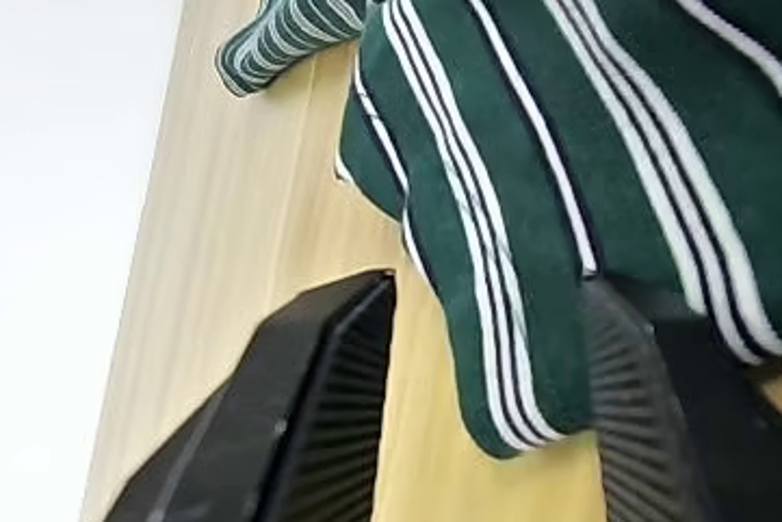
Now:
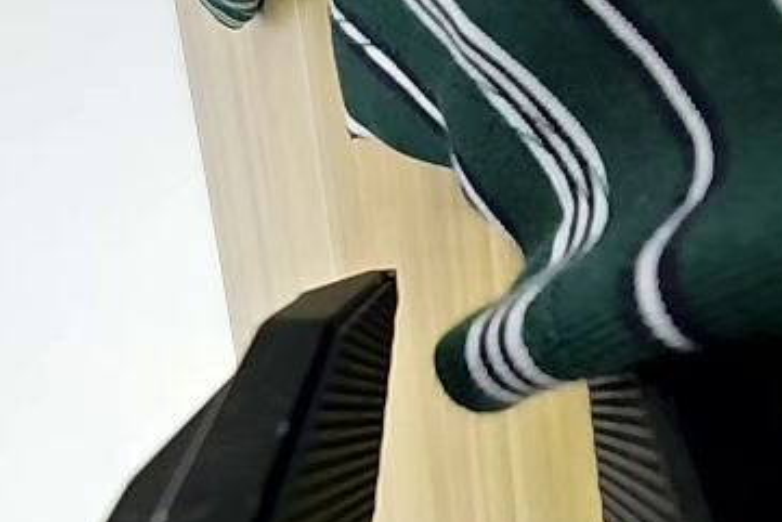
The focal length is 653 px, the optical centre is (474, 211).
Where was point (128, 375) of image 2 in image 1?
[5, 396]
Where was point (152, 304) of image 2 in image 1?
[56, 331]
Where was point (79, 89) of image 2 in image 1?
[67, 112]
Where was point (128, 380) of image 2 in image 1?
[3, 401]
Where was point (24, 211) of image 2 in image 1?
out of view
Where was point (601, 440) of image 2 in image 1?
on the gripper
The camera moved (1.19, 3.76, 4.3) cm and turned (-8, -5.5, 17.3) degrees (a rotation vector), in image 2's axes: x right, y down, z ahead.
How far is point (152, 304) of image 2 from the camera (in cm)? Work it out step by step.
Same point in image 1: (56, 331)
Lens distortion: small
With the camera's turn undone = (56, 331) rotated by (8, 5.5, -17.3) degrees = (185, 336)
Shift in x = 185 - 152 = 33 px
Pixels from centre = 185 - 474 = -289 px
Depth = (focal length * move right - pixels from centre * move ahead) / shift = (653 * 1.19 - (-289) * 4.3) / 33 = (777.07 - (-1242.7)) / 33 = 2019.77 / 33 = 61.2 cm
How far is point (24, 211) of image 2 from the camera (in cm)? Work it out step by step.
Same point in image 1: out of view, so can't triangulate
Depth ≈ 55.6 cm
